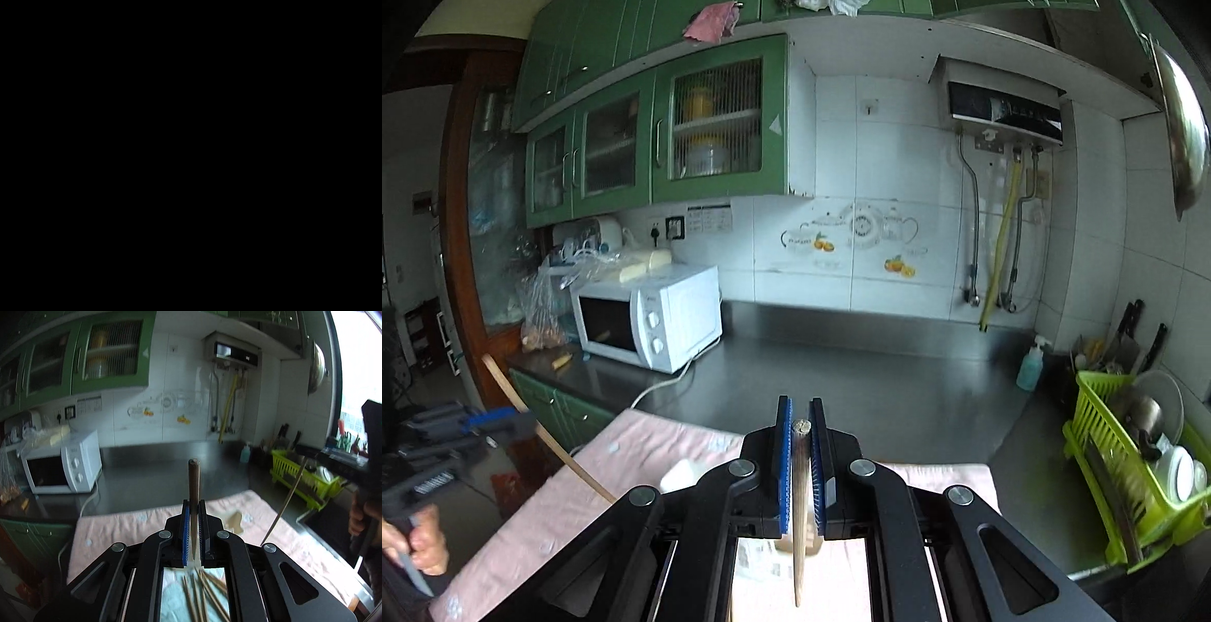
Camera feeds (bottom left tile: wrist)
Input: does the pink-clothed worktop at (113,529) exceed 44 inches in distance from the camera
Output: no
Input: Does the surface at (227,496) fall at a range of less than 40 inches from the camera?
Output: yes
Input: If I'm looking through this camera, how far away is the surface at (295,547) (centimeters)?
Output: About 38.3 centimeters from the camera.
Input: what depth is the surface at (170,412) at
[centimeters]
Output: The camera is 96.4 centimeters from the surface at (170,412).
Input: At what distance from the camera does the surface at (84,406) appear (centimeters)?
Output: 73.6 centimeters, roughly.
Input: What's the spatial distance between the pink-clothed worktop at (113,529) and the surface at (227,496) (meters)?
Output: I get 0.506 meters.
